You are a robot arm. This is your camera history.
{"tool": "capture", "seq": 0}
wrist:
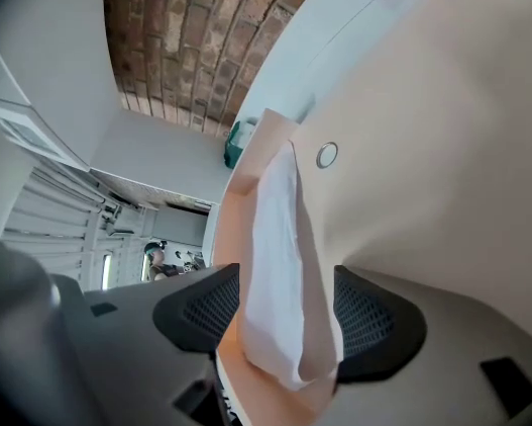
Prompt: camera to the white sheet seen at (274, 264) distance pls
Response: Roughly 17.7cm from the viewpoint.

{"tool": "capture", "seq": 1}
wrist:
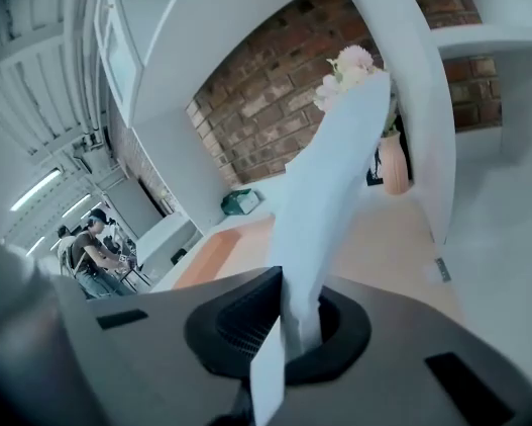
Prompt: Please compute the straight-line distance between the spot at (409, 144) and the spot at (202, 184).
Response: They're about 68.5cm apart.

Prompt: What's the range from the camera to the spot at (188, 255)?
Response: Depth: 56.3cm.

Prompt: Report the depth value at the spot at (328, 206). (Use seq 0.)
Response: Roughly 12.0cm from the viewpoint.

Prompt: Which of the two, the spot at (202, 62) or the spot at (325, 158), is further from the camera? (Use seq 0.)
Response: It would be the spot at (202, 62).

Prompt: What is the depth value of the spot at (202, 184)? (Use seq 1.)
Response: Around 62.2cm.

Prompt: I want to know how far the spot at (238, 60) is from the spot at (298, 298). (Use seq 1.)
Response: approx 63.4cm

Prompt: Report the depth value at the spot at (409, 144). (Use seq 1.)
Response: Roughly 19.0cm from the viewpoint.

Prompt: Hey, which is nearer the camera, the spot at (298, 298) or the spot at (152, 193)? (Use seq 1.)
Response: I'd say the spot at (298, 298).

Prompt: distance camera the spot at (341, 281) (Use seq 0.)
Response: I'd estimate 7.9cm.

